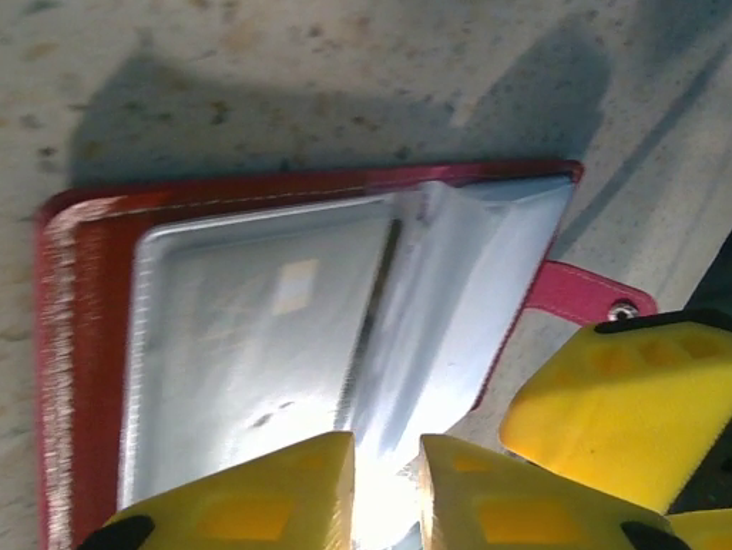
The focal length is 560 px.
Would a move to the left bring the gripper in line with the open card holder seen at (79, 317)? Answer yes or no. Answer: yes
